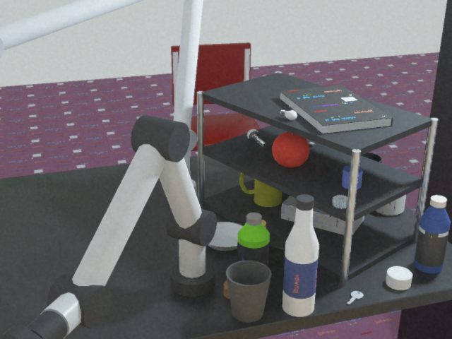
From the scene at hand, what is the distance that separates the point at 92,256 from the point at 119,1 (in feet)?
1.88

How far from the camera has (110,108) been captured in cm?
497.9

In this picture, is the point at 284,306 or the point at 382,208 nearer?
the point at 284,306

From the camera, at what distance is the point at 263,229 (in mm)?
1268

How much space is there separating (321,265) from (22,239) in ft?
2.16

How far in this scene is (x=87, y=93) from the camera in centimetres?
530.7

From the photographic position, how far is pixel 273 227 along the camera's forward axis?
1.47 metres

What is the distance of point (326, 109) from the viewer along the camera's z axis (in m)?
1.31

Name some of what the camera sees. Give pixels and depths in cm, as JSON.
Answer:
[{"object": "cylinder", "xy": [398, 278], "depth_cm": 126.3}]

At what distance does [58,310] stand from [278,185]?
0.57 meters

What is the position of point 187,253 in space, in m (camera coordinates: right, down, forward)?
(-0.073, 0.160, 1.223)

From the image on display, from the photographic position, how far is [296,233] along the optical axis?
3.732 feet

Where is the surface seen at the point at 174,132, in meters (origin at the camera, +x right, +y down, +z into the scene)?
(-0.081, -0.059, 1.026)

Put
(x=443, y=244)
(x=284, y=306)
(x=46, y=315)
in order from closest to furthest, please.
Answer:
(x=46, y=315) < (x=284, y=306) < (x=443, y=244)

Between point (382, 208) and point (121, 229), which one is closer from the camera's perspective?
point (121, 229)

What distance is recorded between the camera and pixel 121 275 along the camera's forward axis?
131.3cm

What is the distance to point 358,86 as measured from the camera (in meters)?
5.53

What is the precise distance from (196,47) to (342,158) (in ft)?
1.38
